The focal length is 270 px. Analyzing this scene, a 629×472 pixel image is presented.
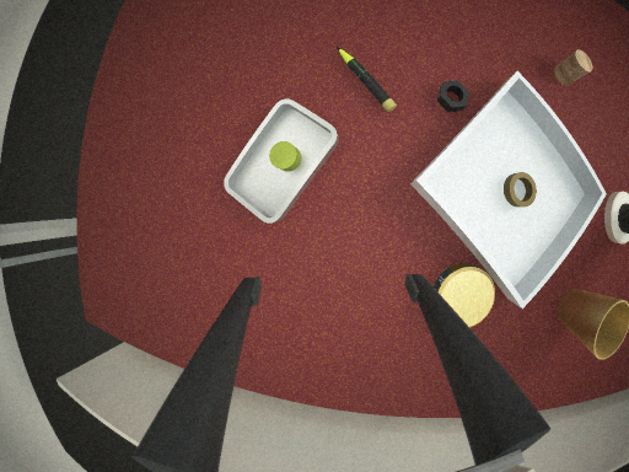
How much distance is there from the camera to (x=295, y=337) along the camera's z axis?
1.277 ft

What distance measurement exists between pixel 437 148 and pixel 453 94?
8.8cm

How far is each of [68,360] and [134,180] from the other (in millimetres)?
2446

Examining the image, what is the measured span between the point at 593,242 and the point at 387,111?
1.333 ft

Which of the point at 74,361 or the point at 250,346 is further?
the point at 74,361

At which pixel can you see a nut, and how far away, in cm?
(457, 91), 30.1 cm

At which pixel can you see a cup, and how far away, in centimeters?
(589, 318), 21.9 centimeters

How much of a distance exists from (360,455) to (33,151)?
9.749 ft

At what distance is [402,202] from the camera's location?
1.122 ft

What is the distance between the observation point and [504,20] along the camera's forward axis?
0.891 feet

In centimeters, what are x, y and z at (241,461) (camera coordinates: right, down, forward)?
(-13.1, 40.4, 36.0)

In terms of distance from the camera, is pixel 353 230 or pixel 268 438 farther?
pixel 268 438

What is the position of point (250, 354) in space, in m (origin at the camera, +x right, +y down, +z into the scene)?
(-0.105, 0.194, 0.408)

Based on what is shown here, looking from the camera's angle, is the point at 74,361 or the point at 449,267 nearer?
the point at 449,267

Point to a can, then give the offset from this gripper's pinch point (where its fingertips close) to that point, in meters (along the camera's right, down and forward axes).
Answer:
(467, 291), offset (0.183, 0.047, 0.164)

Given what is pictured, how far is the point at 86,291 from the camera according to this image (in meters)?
0.49

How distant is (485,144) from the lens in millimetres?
307

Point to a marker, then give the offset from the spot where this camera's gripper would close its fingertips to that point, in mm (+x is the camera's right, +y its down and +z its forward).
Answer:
(369, 81), offset (62, -228, 180)

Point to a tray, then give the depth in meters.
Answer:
[269,180], 0.370 meters

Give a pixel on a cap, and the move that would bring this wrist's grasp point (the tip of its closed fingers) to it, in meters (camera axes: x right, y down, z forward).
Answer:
[285, 156], offset (-0.047, -0.124, 0.198)

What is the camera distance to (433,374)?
1.162 feet

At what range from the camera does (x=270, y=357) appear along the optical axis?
1.317 feet

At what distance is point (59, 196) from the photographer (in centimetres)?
130.7
